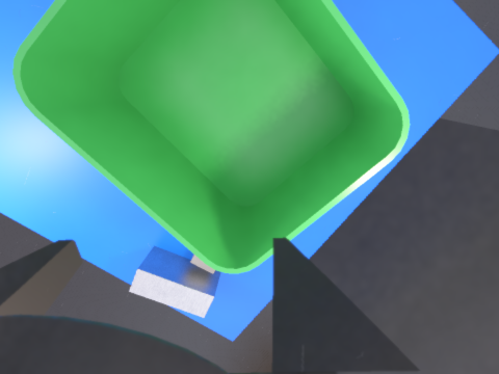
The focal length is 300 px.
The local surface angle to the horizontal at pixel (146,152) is 90°.
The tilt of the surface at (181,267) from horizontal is 90°.
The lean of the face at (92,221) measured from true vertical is 90°.
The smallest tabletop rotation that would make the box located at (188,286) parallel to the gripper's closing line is 26°.
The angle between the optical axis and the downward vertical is 20°.
